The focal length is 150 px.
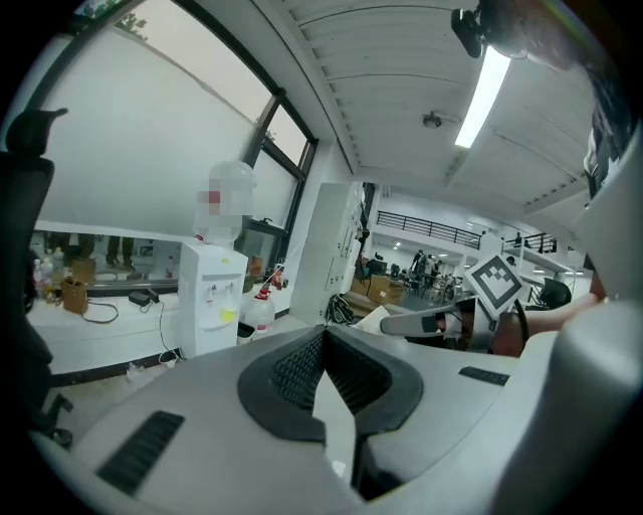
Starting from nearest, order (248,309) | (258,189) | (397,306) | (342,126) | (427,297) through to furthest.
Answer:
1. (248,309)
2. (258,189)
3. (342,126)
4. (397,306)
5. (427,297)

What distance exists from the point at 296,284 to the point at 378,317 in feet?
6.164

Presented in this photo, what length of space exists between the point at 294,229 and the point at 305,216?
0.240 meters

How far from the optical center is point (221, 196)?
0.661 m

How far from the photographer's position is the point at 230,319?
79.7 centimetres

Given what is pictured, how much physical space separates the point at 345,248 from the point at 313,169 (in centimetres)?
127.1

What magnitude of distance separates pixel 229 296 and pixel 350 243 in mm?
1900

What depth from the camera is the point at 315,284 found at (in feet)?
6.337

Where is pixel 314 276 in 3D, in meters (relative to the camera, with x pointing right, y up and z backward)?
(-0.096, -0.256, -1.938)

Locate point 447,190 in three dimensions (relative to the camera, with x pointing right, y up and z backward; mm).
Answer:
(2483, 1306, -2370)

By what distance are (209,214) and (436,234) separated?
8.013m

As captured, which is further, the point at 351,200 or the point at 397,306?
the point at 397,306

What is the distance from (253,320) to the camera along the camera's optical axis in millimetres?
1184

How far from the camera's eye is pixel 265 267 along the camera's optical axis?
6.949 ft

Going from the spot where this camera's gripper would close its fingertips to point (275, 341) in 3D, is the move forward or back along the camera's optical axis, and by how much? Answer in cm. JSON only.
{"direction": "back", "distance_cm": 2.5}

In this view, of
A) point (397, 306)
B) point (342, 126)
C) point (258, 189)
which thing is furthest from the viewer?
point (397, 306)

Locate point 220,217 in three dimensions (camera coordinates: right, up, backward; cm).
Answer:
(-52.6, 19.9, -68.6)

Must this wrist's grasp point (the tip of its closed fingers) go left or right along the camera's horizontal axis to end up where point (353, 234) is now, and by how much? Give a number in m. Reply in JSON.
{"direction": "right", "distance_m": 0.493}

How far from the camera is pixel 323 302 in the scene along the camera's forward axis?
1.942 metres

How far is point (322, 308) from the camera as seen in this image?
196.5cm

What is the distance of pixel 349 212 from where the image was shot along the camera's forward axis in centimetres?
200.6

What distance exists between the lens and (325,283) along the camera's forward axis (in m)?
1.887

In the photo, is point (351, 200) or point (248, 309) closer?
point (248, 309)

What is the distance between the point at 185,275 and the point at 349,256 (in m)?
2.207

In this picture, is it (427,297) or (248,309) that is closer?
(248,309)

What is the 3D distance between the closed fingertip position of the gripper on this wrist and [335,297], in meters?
2.222

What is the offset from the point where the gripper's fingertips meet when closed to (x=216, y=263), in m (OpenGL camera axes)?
(-0.543, 0.019, -0.566)
